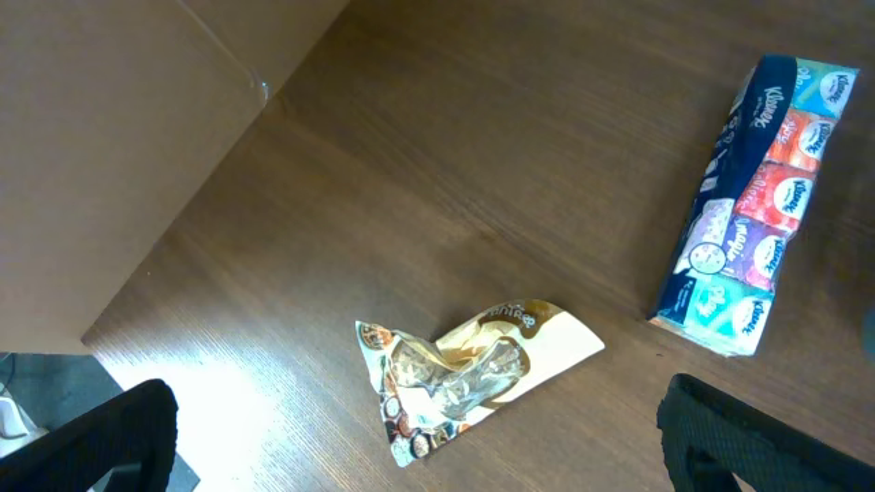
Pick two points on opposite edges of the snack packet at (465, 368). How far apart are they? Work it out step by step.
Physical size ≈ 19.8 cm
Edges: (380, 394), (591, 332)
Apparent size = √((591 - 380)² + (394 - 332)²) = 220 px
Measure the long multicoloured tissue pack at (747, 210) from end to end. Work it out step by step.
Physical size ≈ 26.8 cm
Edges: (699, 344), (803, 60)
Apparent size = √((803 - 699)² + (344 - 60)²) = 302 px
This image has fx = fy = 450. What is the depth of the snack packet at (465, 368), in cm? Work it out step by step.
Distance from the camera = focal length × physical size / apparent size = 450 × 19.8 / 220 = 40.5 cm
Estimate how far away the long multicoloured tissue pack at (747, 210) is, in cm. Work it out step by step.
Distance from the camera = focal length × physical size / apparent size = 450 × 26.8 / 302 = 39.9 cm
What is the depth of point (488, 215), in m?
0.476
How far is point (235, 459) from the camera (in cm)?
46.1
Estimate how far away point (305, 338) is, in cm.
48.3
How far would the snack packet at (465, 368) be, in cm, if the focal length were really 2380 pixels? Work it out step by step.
Distance from the camera = focal length × physical size / apparent size = 2380 × 19.8 / 220 = 214.2 cm
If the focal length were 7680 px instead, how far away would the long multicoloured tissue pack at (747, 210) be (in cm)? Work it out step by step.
Distance from the camera = focal length × physical size / apparent size = 7680 × 26.8 / 302 = 681.5 cm
